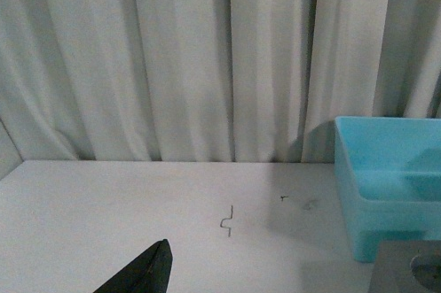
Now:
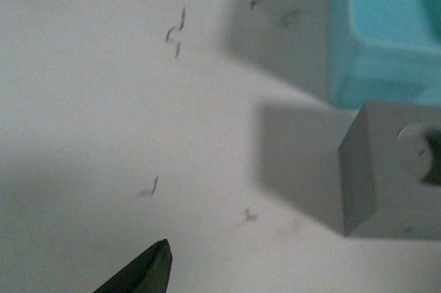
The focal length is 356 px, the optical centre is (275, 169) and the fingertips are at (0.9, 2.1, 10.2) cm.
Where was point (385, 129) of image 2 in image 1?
[400, 258]
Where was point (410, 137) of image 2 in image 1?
[422, 264]
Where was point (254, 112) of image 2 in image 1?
[292, 270]
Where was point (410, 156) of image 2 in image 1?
[426, 277]
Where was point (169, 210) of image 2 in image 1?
out of view
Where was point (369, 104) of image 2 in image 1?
[384, 243]
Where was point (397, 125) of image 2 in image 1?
[408, 254]
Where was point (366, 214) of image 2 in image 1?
out of view
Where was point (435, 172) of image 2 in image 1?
out of view
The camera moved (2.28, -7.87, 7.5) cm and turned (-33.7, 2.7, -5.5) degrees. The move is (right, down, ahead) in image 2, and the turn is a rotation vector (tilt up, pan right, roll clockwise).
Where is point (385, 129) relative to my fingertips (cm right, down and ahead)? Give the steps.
In image 1: (400, 258)
Lens distortion: small
With the camera's turn undone = (400, 258) rotated by (33.7, -2.7, 5.5) degrees = (385, 54)
Shift in y = 54 - 129 = -75 px
Pixels from centre = 54 - 169 = -115 px
Depth = (focal length × move down - pixels from centre × move ahead) / shift = (356 × (-7.87) - (-115) × 7.5) / (-75) = (-2801.72 - (-862.5)) / (-75) = -1939.22 / (-75) = 25.9 cm
Right of the camera = (x - centre x) × depth / focal length = (385 - 275) × 25.9 / 356 = 8.0 cm
Down from the camera = (y - centre y) × depth / focal length = (129 - 169) × 25.9 / 356 = -2.9 cm
Offset = (right, down, depth) - fingertips = (8.0, -2.9, 25.9) - (0.9, 2.1, 10.2) = (7.1, -5.0, 15.7) cm
Would the fingertips close on that exact spot? no
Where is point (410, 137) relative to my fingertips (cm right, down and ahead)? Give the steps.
In image 1: (422, 264)
Lens distortion: small
With the camera's turn undone = (422, 264) rotated by (33.7, -2.7, 5.5) degrees = (404, 62)
Shift in y = 62 - 137 = -75 px
Pixels from centre = 62 - 169 = -107 px
Depth = (focal length × move down - pixels from centre × move ahead) / shift = (356 × (-7.87) - (-107) × 7.5) / (-75) = (-2801.72 - (-802.5)) / (-75) = -1999.22 / (-75) = 26.7 cm
Right of the camera = (x - centre x) × depth / focal length = (410 - 275) × 26.7 / 356 = 10.1 cm
Down from the camera = (y - centre y) × depth / focal length = (137 - 169) × 26.7 / 356 = -2.4 cm
Offset = (right, down, depth) - fingertips = (10.1, -2.4, 26.7) - (0.9, 2.1, 10.2) = (9.2, -4.5, 16.5) cm
Would the fingertips close on that exact spot? no
